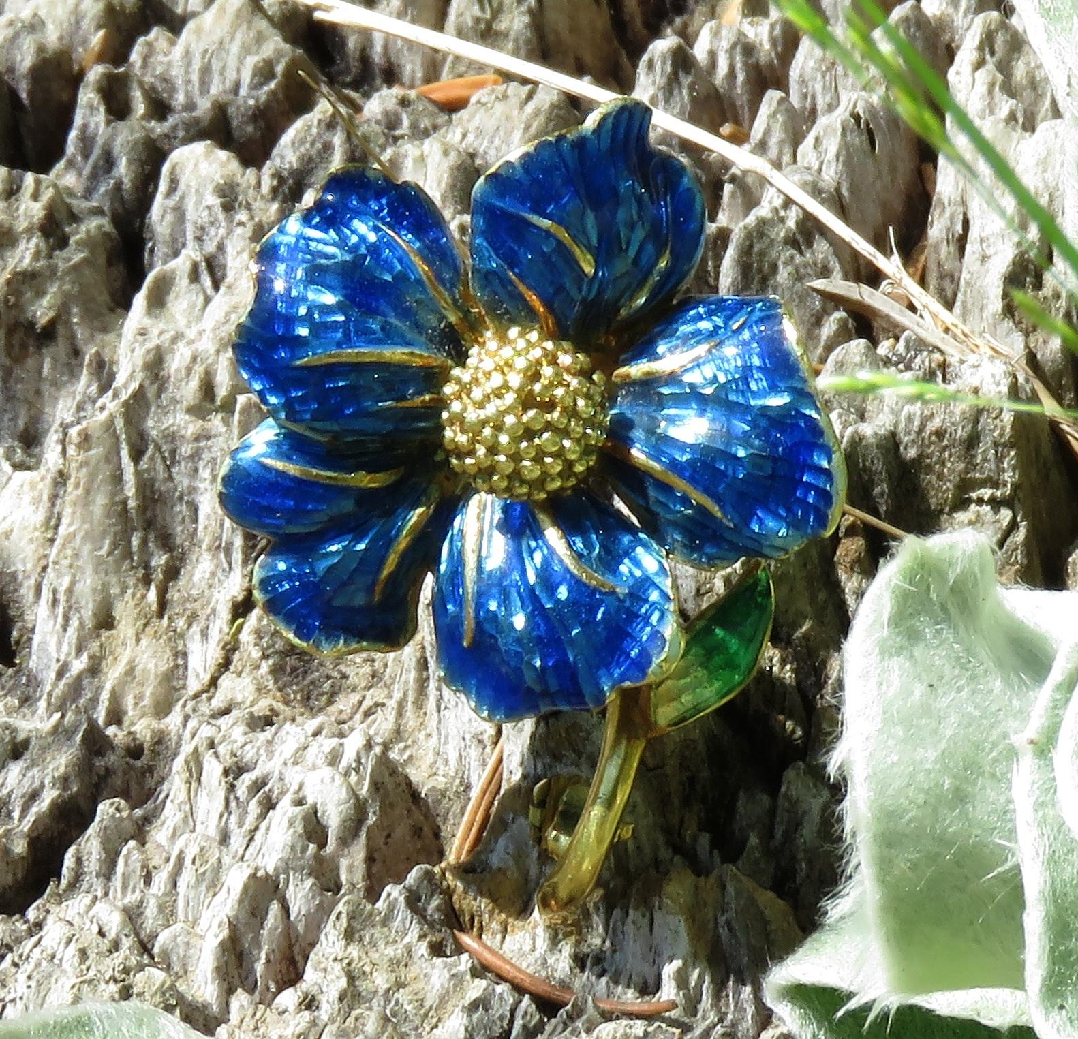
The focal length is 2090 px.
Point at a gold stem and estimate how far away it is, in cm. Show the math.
Position in the image: (600, 803)
Edges: (557, 913), (644, 687)
Size in pixels = √((644 - 557)² + (913 - 687)²) = 242 px
Physical size ≈ 1.6 cm
Depth = focal length · physical size / size in pixels = 2090 · 1.6 / 242 = 13.8 cm
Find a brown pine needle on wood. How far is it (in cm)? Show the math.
Position in the image: (548, 987)
Edges: (453, 933), (672, 1011)
Size in pixels = √((672 - 453)² + (1011 - 933)²) = 232 px
Physical size ≈ 1.6 cm
Depth = focal length · physical size / size in pixels = 2090 · 1.6 / 232 = 14.4 cm
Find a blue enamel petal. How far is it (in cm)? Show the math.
Position in the image: (355, 313)
Edges: (333, 433), (379, 172)
Size in pixels = √((379 - 333)² + (433 - 172)²) = 265 px
Physical size ≈ 1.8 cm
Depth = focal length · physical size / size in pixels = 2090 · 1.8 / 265 = 14.2 cm
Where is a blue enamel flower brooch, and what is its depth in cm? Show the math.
Position in the image: (518, 422)
Edges: (233, 453), (815, 401)
Size in pixels = √((815 - 233)² + (453 - 401)²) = 584 px
Physical size ≈ 3.9 cm
Depth = focal length · physical size / size in pixels = 2090 · 3.9 / 584 = 14.0 cm
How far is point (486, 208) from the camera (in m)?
0.14
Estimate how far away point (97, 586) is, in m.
0.17
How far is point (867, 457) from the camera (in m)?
0.15
